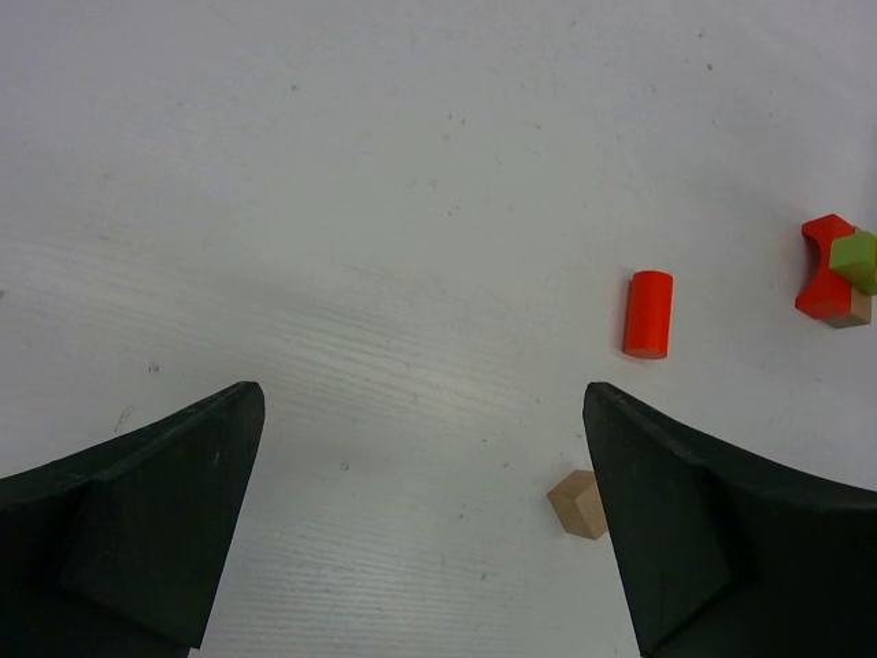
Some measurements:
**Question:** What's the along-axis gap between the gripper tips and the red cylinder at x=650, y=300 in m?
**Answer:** 0.149

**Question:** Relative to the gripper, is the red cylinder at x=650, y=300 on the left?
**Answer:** No.

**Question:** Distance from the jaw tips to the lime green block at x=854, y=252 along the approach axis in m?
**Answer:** 0.221

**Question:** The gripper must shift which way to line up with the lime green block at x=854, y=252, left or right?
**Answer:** right

